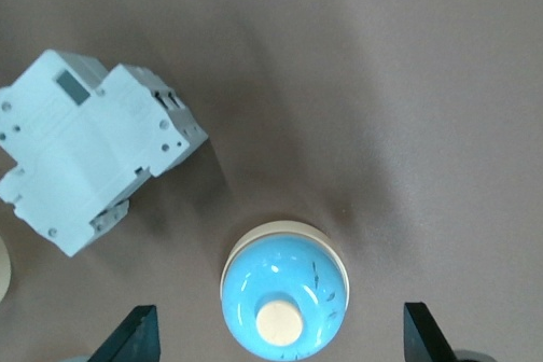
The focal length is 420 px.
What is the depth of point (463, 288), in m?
0.216
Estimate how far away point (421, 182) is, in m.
0.208
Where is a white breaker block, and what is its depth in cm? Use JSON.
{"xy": [86, 130], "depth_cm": 16.8}
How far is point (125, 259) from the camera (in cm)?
21.2
